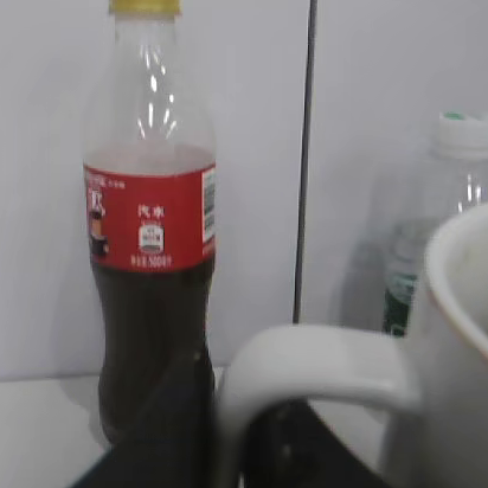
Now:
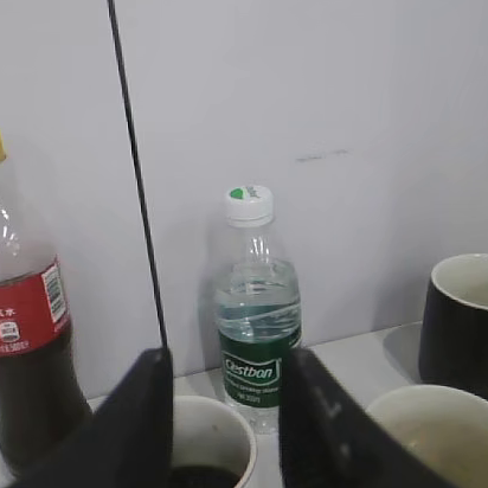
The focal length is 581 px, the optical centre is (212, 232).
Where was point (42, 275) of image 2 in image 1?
[202, 174]
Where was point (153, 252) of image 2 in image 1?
[305, 198]
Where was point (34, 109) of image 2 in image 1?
out of view
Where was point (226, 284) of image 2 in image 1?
[415, 238]
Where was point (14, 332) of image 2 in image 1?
[158, 241]
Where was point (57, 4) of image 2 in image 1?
out of view
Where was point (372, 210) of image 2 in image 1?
out of view
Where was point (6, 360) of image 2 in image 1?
[138, 279]
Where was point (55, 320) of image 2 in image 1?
[204, 239]
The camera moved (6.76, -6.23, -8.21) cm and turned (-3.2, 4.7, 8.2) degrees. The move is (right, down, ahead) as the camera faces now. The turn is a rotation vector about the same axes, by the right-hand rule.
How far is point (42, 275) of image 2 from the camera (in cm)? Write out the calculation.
In image 1: (202, 174)
Lens distortion: small
Corrected for the turn = (202, 174) rotated by (3.2, -4.7, -8.2) degrees = (143, 146)
Parallax in y = 146 - 275 = -129 px
Pixels from centre = 146 - 232 = -86 px
Depth = (focal length * move down - pixels from centre * move ahead) / parallax = (581 * (-6.23) - (-86) * (-8.21)) / (-129) = (-3619.63 - 706.06) / (-129) = -4325.69 / (-129) = 33.5 cm
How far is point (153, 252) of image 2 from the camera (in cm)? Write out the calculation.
In image 1: (305, 198)
Lens distortion: small
Corrected for the turn = (305, 198) rotated by (3.2, -4.7, -8.2) degrees = (249, 156)
Parallax in x = 249 - 153 = 96 px
Pixels from centre = 249 - 212 = 37 px
Depth = (focal length * move right - pixels from centre * move ahead) / parallax = (581 * 6.76 - 37 * (-8.21)) / 96 = (3927.56 - (-303.77)) / 96 = 4231.33 / 96 = 44.1 cm
